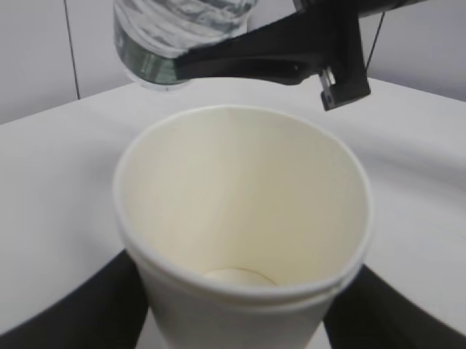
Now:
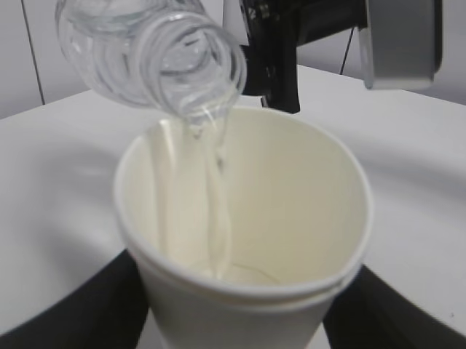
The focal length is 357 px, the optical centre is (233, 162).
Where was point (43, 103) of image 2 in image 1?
[78, 97]
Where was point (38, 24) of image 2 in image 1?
[78, 21]
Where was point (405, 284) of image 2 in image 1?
[436, 274]
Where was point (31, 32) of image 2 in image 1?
[71, 29]
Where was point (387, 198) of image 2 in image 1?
[417, 193]
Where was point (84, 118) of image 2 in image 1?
[120, 112]
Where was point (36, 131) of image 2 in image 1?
[75, 123]
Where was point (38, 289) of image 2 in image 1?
[90, 265]
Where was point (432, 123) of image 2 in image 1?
[458, 122]
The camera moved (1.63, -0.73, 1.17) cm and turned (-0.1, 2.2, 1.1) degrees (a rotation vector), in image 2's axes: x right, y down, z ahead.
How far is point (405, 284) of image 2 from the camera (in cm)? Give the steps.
Same point in image 1: (436, 274)
Lens distortion: small
With the camera's turn undone = (436, 274) rotated by (0.1, -2.2, -1.1) degrees = (420, 267)
Shift in y = 267 - 284 = -17 px
Pixels from centre = 267 - 162 = 105 px
Depth = (focal length * move down - pixels from centre * move ahead) / shift = (357 * (-0.73) - 105 * 1.17) / (-17) = (-260.61 - 122.85) / (-17) = -383.46 / (-17) = 22.6 cm
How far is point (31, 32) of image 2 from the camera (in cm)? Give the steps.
Same point in image 1: (71, 29)
Lens distortion: small
With the camera's turn undone = (71, 29) rotated by (0.1, -2.2, -1.1) degrees = (51, 29)
Shift in x = 51 - 31 = 20 px
Pixels from centre = 51 - 233 = -182 px
Depth = (focal length * move right - pixels from centre * move ahead) / shift = (357 * 1.63 - (-182) * 1.17) / 20 = (581.91 - (-212.94)) / 20 = 794.85 / 20 = 39.7 cm
